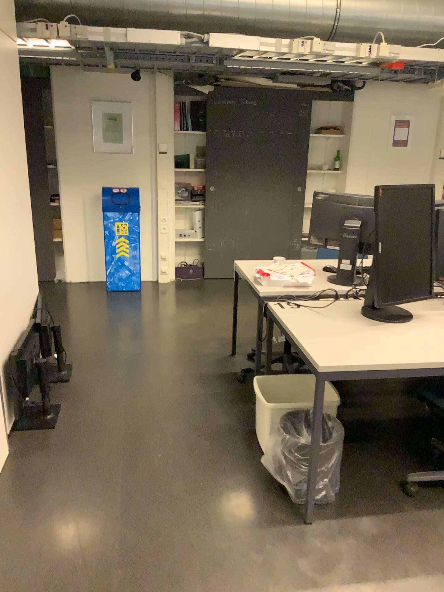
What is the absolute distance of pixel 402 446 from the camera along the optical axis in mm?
2643

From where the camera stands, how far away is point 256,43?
330 centimetres

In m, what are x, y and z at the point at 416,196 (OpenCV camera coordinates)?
(0.91, -0.43, 2.29)

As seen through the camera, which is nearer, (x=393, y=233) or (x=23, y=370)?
(x=393, y=233)

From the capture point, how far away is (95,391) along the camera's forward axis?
316 centimetres

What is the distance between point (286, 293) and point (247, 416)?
2.56 feet

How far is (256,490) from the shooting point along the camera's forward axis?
2.27m

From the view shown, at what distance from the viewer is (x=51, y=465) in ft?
7.89

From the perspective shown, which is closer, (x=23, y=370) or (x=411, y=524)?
(x=411, y=524)

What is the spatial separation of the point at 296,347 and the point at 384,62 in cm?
243

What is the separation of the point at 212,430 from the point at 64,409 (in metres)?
0.90

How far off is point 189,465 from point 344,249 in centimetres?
162

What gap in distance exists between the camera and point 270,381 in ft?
8.95

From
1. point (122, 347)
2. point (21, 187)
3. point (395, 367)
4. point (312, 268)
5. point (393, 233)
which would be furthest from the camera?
point (122, 347)

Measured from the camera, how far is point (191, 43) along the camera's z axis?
3242 mm

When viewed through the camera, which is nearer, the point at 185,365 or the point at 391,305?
the point at 391,305

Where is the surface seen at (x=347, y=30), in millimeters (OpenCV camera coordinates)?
(898, -1852, 3514)

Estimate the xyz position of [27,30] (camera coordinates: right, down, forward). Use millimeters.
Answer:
(-1215, -1631, 3094)

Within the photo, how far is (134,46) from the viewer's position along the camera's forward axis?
10.6 feet

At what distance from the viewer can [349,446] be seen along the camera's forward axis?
2646 mm

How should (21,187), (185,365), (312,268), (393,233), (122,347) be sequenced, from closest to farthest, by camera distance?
(393,233), (21,187), (312,268), (185,365), (122,347)

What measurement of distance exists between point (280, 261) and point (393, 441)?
1.34 meters

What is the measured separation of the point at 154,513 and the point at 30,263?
5.31 ft
